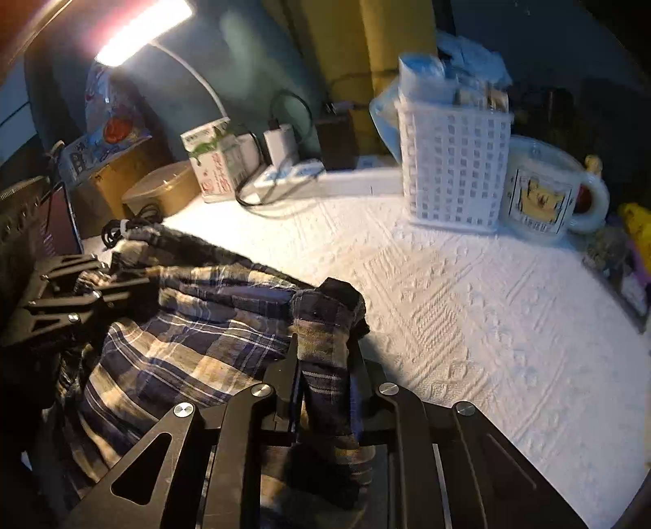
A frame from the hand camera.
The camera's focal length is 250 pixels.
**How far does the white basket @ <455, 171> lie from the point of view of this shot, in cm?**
16.9 cm

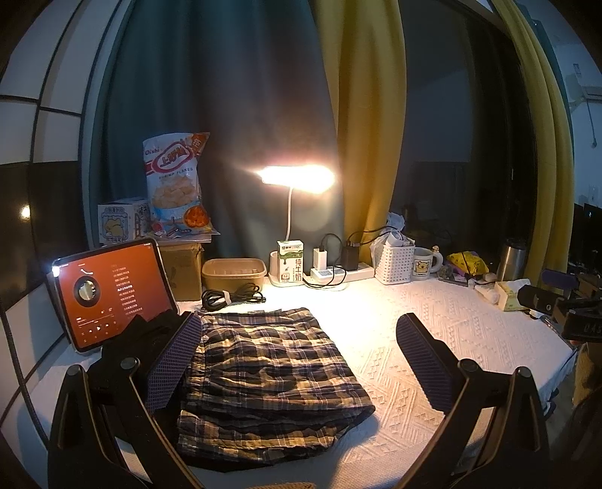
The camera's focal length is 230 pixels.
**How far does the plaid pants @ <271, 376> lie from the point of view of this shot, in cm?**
26.3 cm

